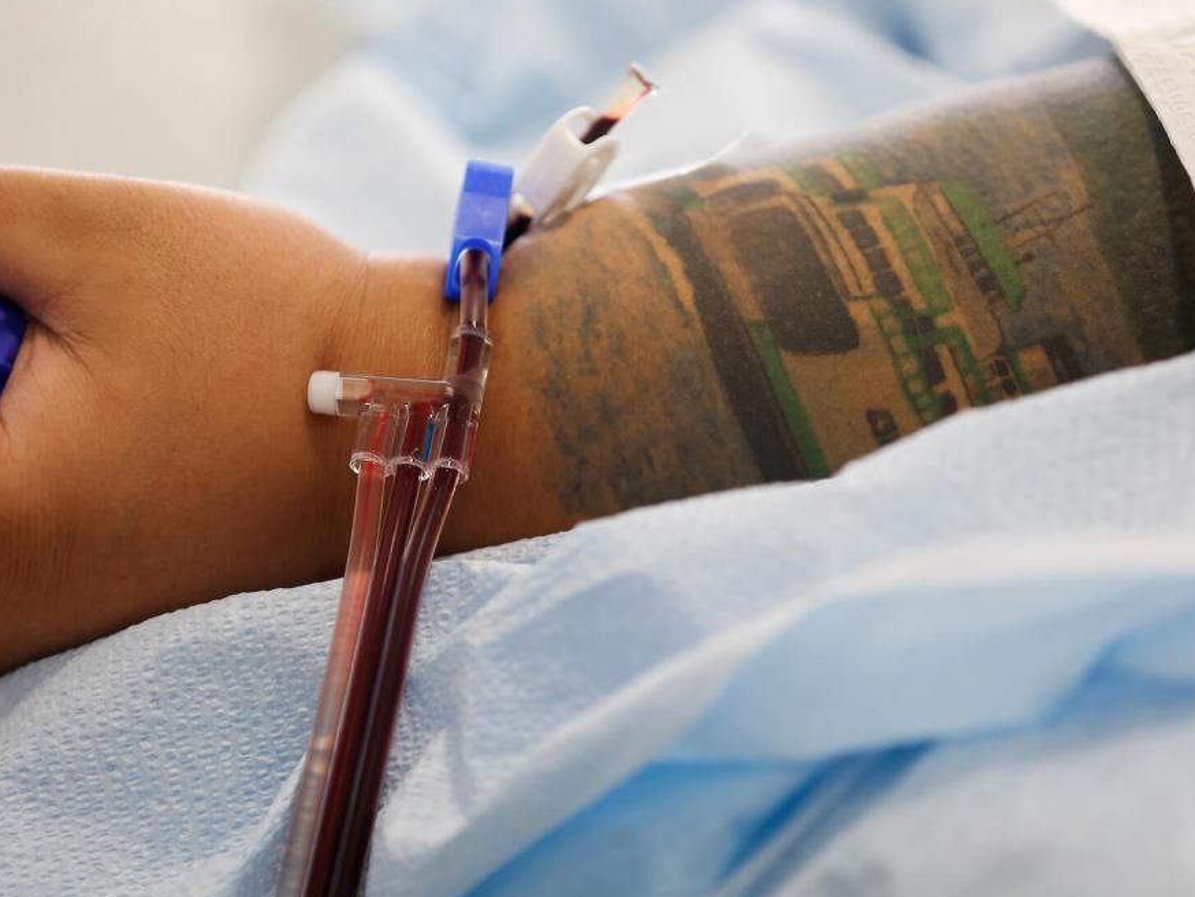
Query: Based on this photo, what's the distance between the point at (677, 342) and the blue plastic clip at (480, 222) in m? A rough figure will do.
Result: 0.04 m.
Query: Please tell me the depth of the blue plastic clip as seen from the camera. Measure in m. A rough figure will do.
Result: 0.28 m.
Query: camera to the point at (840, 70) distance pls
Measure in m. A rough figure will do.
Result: 0.38 m.
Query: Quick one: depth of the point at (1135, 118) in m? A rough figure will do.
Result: 0.28 m.
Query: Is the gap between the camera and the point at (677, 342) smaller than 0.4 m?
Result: Yes.
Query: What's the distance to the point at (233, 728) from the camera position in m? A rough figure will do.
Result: 0.26 m.
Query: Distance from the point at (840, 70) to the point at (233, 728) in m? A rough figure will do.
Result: 0.20 m.
